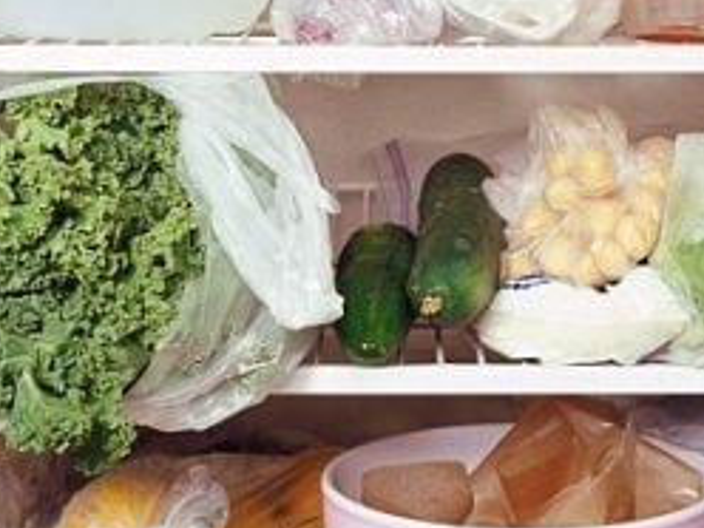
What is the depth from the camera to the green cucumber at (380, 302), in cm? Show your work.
Opposite edges: (376, 222), (372, 366)
Real span across the line of sight ≈ 8.8 cm
Apparent span = sqrt((376 - 372)^2 + (366 - 222)^2) = 144 px
Focal length ≈ 2320 px
Depth = focal length * real span / apparent span = 2320 * 8.8 / 144 = 141.8 cm
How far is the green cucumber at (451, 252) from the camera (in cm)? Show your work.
Opposite edges: (468, 180), (451, 329)
Real span across the line of sight ≈ 9.0 cm
Apparent span = sqrt((468 - 451)^2 + (329 - 180)^2) = 150 px
Depth = focal length * real span / apparent span = 2320 * 9.0 / 150 = 139.2 cm
